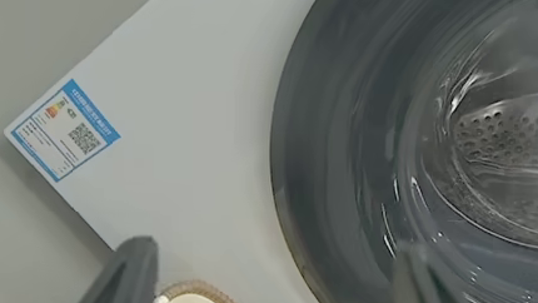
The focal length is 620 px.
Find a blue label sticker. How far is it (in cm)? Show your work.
Pixel: (64, 133)
Opposite edges: (40, 106), (85, 160)
Span in pixels = √((85 − 40)² + (160 − 106)²) = 70 px
True span ≈ 6.3 cm
Depth = focal length × true span / span in pixels = 620 × 6.3 / 70 = 55.8 cm
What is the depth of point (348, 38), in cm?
42.7
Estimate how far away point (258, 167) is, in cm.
53.3
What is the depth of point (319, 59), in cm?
43.9
